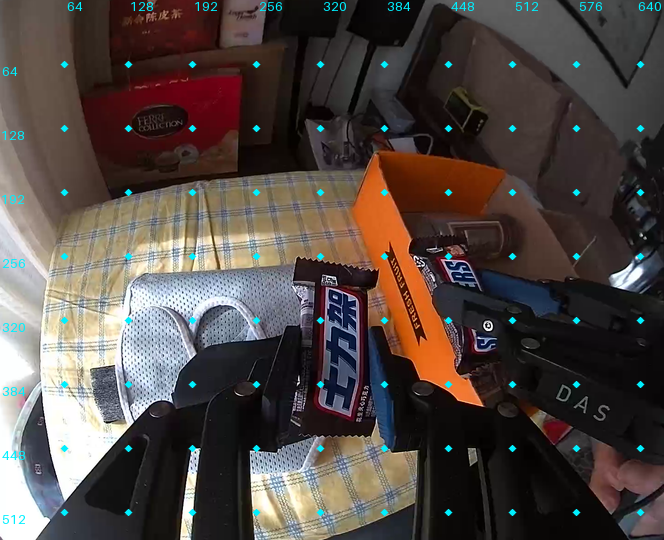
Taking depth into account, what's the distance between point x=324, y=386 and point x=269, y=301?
about 16.0 cm
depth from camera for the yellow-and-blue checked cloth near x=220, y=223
about 29.9 cm
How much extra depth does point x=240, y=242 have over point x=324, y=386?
about 19.9 cm
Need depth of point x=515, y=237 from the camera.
about 33.1 cm
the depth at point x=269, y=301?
about 24.5 cm
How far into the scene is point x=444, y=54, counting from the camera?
about 71.5 cm
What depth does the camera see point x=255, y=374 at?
about 8.6 cm
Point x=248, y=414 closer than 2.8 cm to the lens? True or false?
false
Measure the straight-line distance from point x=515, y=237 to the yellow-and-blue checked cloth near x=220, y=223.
about 37.8 cm
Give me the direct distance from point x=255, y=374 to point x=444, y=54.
about 107.6 cm
